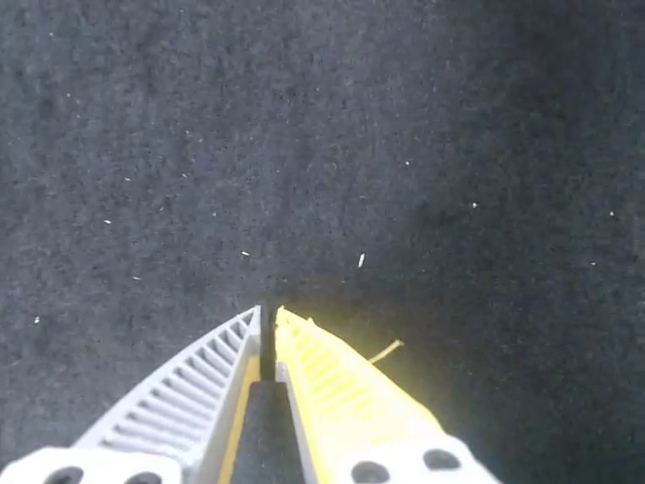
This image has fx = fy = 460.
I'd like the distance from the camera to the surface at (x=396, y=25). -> 141 millimeters.
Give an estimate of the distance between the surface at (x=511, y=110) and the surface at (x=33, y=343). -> 159 millimeters.
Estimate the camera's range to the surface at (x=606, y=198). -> 134 millimeters.
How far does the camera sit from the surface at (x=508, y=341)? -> 132 millimeters.
